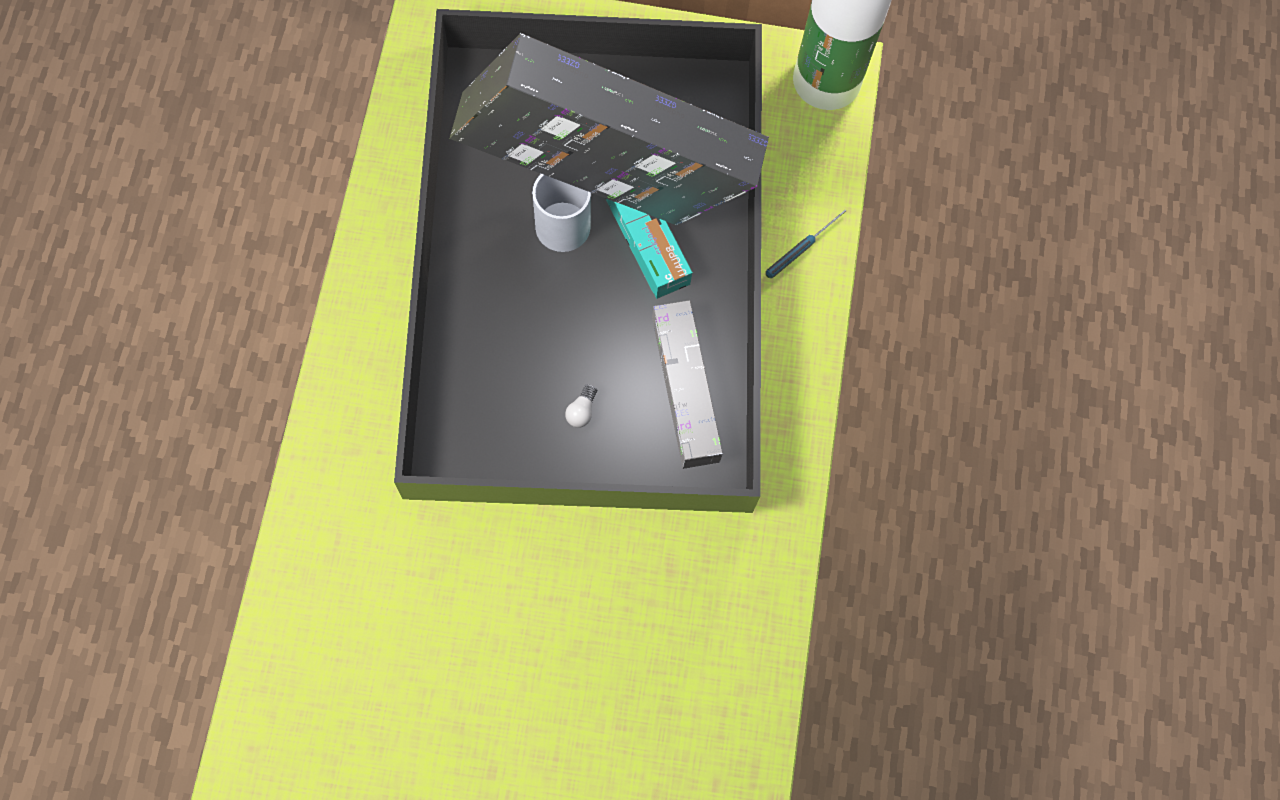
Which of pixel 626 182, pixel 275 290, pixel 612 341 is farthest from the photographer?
pixel 275 290

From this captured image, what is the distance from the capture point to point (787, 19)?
7.444 feet

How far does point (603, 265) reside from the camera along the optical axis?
1685 millimetres

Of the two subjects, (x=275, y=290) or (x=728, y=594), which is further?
(x=275, y=290)

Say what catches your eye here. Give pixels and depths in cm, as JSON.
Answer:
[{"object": "box", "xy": [606, 133], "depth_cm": 142.5}, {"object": "bulb", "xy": [581, 407], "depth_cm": 159.6}]

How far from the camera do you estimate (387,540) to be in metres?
1.57

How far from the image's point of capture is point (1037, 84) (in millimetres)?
2541

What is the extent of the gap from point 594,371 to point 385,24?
117.5cm

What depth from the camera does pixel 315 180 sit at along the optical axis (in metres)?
2.43

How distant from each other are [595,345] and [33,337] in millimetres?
1167

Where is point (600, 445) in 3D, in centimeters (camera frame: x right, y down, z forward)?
(-4.6, 5.3, 161.3)

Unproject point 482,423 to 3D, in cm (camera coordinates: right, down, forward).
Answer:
(-18.3, 2.7, 161.6)

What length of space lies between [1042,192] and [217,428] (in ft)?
4.85

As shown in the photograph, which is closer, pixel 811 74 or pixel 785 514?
pixel 785 514

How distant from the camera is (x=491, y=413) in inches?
63.80

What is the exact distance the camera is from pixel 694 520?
1.59 m

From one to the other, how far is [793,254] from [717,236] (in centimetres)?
9.5

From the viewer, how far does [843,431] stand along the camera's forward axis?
231.7cm
